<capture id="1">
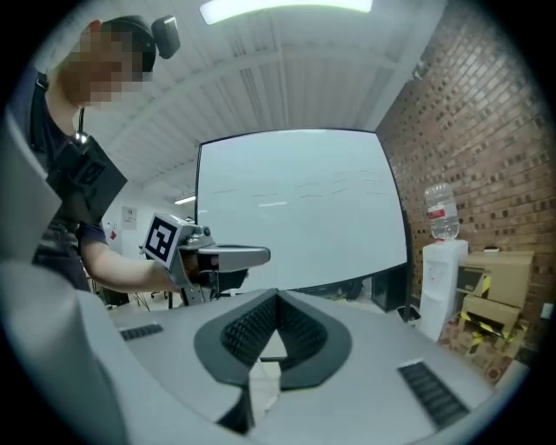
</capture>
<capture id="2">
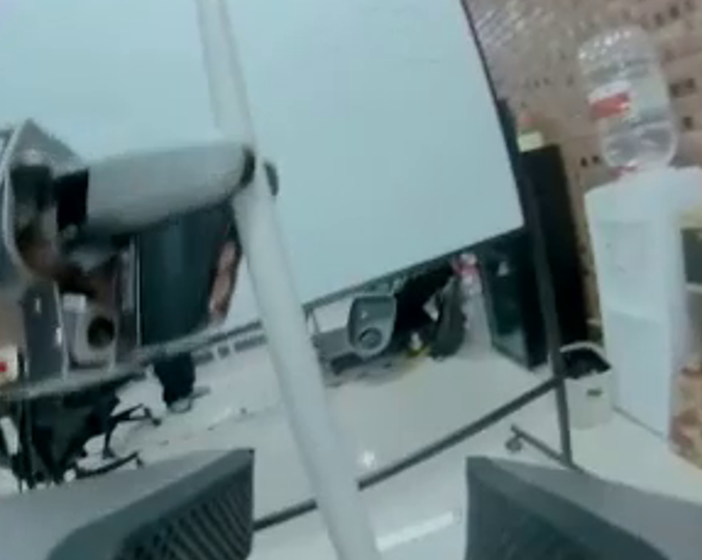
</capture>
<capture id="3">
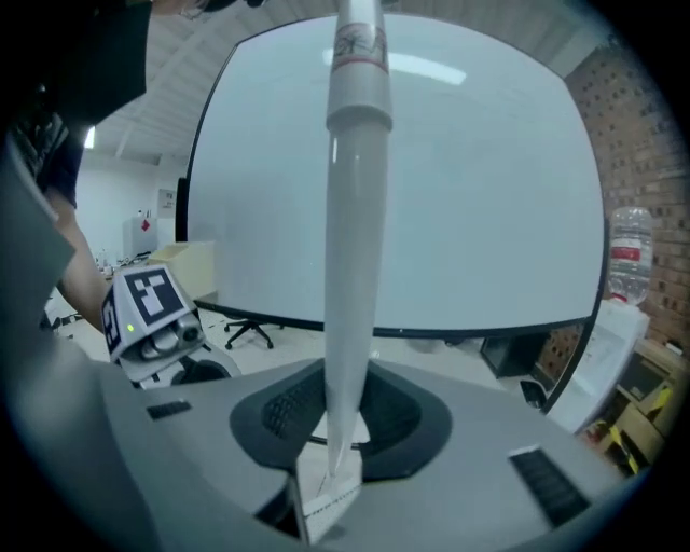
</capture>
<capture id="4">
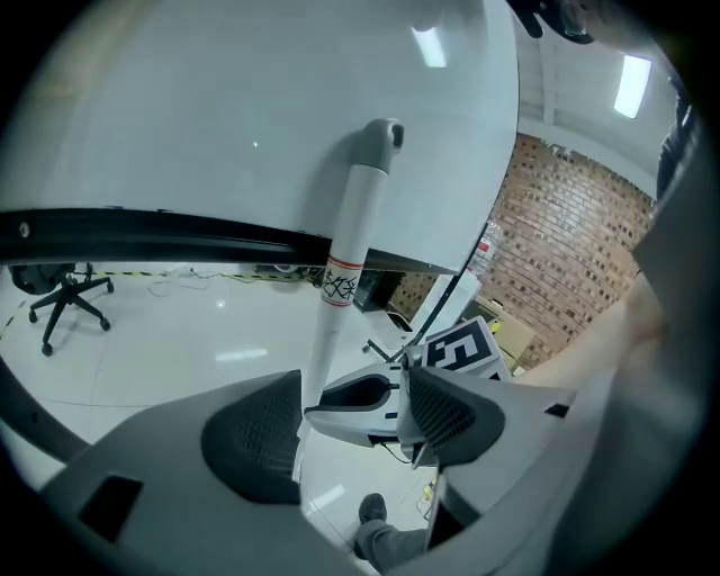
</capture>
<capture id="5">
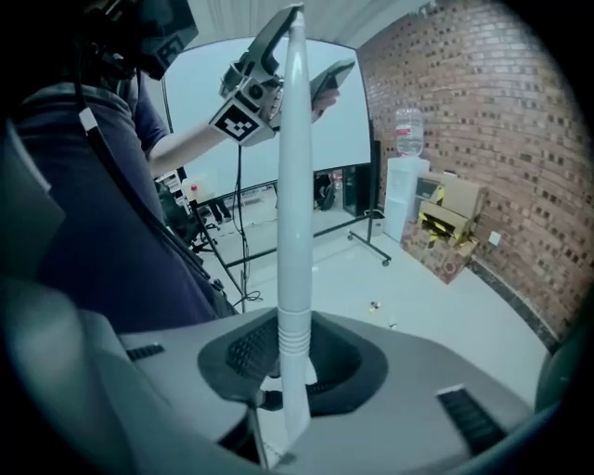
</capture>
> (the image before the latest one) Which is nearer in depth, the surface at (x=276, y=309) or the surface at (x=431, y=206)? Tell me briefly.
I'd say the surface at (x=431, y=206).
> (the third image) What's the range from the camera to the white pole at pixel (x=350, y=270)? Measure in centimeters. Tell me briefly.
5.4 cm or so.
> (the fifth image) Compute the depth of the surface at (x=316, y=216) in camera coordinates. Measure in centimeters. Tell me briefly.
222.6 cm.
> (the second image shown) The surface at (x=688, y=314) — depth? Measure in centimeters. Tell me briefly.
It's roughly 86.9 cm from the lens.
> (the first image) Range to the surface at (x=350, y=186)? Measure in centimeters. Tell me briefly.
About 64.5 cm.
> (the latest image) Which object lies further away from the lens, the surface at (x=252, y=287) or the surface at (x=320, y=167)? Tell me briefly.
That would be the surface at (x=252, y=287).
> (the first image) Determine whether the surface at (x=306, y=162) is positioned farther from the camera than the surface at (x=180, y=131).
no
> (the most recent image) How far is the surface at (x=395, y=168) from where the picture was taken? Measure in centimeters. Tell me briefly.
The depth is 107.0 cm.
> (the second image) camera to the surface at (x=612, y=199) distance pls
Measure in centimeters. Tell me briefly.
Maybe 97.6 cm.
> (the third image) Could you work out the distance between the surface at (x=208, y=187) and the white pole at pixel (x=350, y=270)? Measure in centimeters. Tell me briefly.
Around 43.6 cm, point to point.
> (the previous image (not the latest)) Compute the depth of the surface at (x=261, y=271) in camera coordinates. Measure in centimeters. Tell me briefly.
Maybe 168.8 cm.
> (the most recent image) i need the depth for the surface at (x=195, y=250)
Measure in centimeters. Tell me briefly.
Close to 174.1 cm.
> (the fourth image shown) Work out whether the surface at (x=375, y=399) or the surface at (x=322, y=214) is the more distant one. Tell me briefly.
Farther: the surface at (x=375, y=399)
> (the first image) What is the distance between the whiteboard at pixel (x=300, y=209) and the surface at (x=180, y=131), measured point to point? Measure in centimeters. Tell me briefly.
They're about 246.9 cm apart.
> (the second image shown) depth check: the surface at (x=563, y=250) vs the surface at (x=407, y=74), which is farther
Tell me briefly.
I think the surface at (x=563, y=250).
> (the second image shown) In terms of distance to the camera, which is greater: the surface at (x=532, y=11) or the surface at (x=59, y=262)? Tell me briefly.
The surface at (x=532, y=11).
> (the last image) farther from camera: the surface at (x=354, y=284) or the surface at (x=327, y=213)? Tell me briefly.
The farther one is the surface at (x=327, y=213).
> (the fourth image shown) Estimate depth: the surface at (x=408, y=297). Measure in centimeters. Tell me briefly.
Around 187.8 cm.
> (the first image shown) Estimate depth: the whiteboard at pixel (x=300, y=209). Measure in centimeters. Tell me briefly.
Roughly 63.8 cm from the viewpoint.
